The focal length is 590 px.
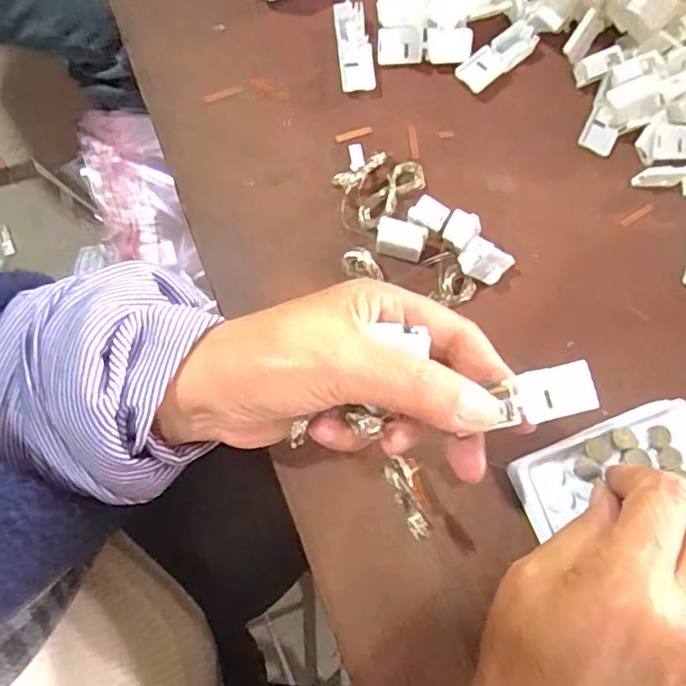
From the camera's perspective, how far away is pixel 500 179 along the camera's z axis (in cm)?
36.2

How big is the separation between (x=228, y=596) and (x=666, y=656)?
0.38 metres

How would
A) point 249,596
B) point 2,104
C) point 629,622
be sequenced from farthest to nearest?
point 2,104
point 249,596
point 629,622

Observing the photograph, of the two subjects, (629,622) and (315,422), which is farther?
(315,422)

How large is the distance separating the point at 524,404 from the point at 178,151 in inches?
9.60

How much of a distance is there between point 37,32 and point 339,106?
441 millimetres

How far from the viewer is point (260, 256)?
33.4 cm

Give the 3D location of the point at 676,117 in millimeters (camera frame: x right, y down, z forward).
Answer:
(200, -135, 359)

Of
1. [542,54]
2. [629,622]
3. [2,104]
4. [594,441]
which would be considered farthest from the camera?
[2,104]

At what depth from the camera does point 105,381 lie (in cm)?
23.9

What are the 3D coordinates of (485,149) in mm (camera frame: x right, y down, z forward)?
(86, -118, 363)

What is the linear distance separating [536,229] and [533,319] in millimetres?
58

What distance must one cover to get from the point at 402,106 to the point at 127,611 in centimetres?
34.8

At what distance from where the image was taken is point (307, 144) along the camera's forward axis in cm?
35.4

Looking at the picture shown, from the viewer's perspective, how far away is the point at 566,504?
29.0 centimetres

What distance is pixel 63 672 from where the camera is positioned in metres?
0.28

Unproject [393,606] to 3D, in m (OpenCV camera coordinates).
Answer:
(0.025, 0.133, 0.301)

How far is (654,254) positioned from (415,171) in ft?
0.49

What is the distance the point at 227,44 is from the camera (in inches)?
14.53

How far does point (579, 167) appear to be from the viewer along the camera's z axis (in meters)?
0.37

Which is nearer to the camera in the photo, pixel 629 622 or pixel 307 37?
pixel 629 622

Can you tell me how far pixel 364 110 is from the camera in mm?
360

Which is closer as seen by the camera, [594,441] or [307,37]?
[594,441]
